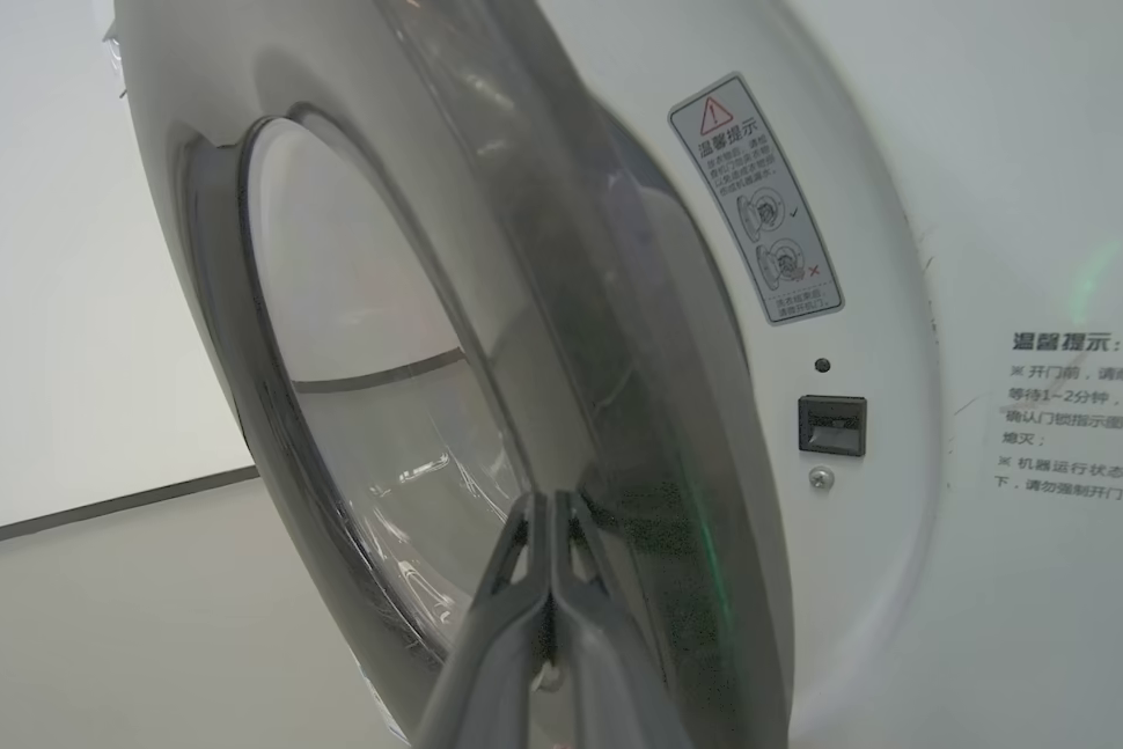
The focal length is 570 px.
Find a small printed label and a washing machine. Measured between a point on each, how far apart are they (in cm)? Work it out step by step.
Small printed label: pixel (719, 123), depth ≈ 18.1 cm
Washing machine: pixel (786, 273), depth ≈ 18.5 cm
Difference across the image ≈ 5.3 cm
Depth difference = 18.5 - 18.1 = 0.4 cm
Distance = √(difference across the image² + depth difference²) = √(5.3² + 0.4²) = 5.3 cm
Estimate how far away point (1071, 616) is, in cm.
15.4
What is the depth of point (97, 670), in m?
0.935
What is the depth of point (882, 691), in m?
0.213
